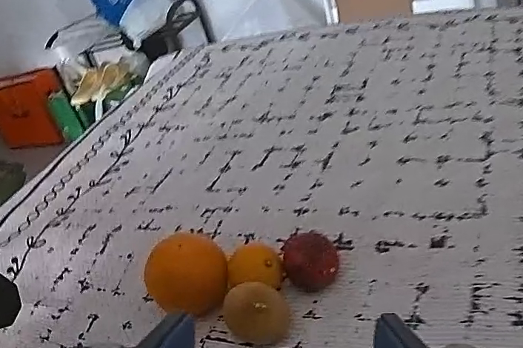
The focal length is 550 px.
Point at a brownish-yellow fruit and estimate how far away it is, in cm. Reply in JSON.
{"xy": [256, 312], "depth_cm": 21.9}
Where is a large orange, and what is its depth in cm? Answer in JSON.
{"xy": [186, 265], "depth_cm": 23.8}
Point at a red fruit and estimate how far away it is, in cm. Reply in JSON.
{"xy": [310, 255], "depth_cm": 23.7}
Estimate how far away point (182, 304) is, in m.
0.239
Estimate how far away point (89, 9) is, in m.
2.077
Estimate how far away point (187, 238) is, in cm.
24.7
